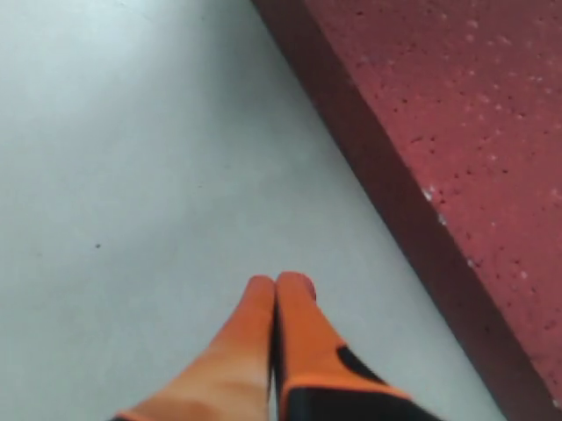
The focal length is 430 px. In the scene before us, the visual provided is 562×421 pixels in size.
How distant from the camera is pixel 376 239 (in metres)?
0.173

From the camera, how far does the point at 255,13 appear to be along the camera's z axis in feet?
0.613

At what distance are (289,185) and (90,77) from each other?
9.3 centimetres

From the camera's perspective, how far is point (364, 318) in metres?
0.168

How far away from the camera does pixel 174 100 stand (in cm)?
17.9

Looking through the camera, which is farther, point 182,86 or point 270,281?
point 182,86

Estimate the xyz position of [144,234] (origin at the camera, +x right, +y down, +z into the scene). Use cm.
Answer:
(-5.3, 1.7, 16.9)

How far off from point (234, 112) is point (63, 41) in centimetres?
7.6

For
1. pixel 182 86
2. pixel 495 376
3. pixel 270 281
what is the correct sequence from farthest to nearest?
pixel 182 86
pixel 495 376
pixel 270 281

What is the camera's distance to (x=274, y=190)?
0.573 feet

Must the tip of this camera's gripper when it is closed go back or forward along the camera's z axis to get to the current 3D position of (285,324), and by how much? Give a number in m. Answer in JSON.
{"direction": "back", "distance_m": 0.030}

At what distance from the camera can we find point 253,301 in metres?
0.098

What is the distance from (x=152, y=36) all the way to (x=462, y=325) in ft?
0.550

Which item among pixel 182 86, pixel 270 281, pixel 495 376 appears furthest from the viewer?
pixel 182 86

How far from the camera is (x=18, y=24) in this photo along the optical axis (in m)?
0.181

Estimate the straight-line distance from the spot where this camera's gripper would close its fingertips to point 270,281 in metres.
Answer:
0.013

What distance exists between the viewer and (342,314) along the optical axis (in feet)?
0.550

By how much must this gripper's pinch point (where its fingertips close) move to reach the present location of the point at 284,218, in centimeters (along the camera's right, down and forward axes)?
(0.2, -2.1, 5.3)

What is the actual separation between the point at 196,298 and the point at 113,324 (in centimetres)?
3.1

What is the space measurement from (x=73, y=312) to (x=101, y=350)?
1.8 cm

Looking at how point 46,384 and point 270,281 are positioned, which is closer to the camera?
point 270,281

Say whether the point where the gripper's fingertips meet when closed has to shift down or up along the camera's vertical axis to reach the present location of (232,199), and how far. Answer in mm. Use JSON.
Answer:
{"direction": "up", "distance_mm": 29}

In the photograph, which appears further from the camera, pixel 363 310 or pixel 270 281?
pixel 363 310

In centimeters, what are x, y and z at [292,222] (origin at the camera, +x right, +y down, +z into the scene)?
(0.5, 1.2, 17.3)

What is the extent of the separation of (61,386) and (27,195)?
0.238ft

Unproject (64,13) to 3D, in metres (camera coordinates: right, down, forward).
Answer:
(-0.090, -0.075, 0.182)

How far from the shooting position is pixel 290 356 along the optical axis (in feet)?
0.257
